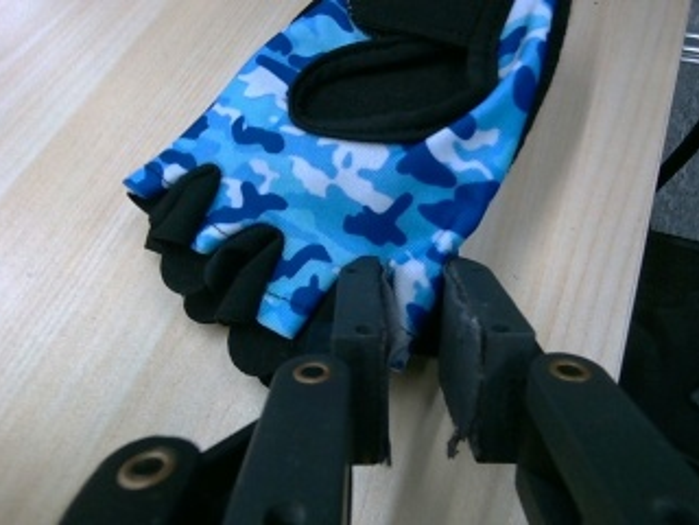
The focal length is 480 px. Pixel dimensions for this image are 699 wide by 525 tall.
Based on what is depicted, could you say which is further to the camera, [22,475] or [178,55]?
[178,55]

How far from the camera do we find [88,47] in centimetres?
19.2

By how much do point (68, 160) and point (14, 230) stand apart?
0.094 ft

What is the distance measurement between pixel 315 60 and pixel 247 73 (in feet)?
0.064

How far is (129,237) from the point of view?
0.146 m

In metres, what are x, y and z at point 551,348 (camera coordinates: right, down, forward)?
(0.048, 0.021, 0.111)

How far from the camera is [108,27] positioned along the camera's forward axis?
19.6 centimetres

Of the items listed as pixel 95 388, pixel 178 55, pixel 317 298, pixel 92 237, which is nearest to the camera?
pixel 317 298

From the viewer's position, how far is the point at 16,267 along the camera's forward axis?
14.7 cm

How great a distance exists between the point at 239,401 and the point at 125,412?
2.9cm

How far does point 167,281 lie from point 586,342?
0.354 ft

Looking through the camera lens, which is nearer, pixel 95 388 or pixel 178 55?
pixel 95 388

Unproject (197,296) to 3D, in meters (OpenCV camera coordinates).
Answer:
(-0.039, 0.009, 0.125)

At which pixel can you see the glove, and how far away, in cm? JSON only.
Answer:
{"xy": [348, 187], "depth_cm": 11.7}

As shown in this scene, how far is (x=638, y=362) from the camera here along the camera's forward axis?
19.8cm

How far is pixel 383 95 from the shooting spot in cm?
12.5

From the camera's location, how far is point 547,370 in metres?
0.065

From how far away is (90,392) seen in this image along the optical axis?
0.125 m
